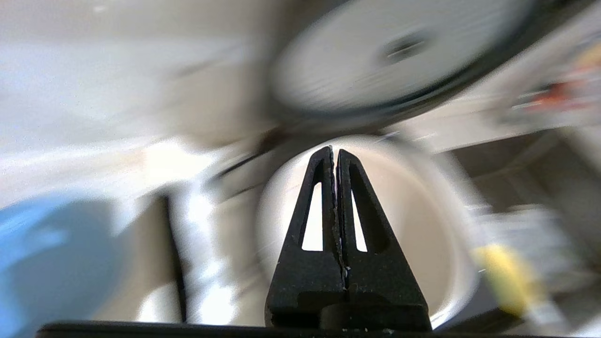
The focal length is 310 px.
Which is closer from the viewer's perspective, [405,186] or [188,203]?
[405,186]

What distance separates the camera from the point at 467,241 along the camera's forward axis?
14.07 inches

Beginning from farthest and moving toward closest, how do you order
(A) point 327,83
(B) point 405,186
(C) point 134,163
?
(C) point 134,163 → (B) point 405,186 → (A) point 327,83

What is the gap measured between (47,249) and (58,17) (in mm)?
306

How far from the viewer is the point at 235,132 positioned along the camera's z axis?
0.525 meters

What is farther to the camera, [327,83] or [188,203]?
[188,203]

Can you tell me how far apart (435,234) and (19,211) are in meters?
0.590

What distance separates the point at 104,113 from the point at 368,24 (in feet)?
1.180

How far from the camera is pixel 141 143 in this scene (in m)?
0.471

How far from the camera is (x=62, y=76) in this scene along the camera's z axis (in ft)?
1.143

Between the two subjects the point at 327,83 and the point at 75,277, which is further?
the point at 75,277

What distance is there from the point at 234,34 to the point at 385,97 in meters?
0.206

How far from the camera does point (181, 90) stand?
0.423 meters

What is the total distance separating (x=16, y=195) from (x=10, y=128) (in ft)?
0.405

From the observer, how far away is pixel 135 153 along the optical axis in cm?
47.8

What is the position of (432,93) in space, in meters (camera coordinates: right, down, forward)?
(0.170, -0.103, 0.390)

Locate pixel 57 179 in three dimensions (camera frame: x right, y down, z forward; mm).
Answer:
(-366, 8, 455)

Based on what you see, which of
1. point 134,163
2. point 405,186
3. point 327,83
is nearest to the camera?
point 327,83

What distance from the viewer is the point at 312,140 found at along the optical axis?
40.4 cm

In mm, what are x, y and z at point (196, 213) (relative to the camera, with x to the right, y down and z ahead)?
(-168, 64, 490)

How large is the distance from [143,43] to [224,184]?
23.9 centimetres

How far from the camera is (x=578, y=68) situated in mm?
741

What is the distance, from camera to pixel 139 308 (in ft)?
1.323
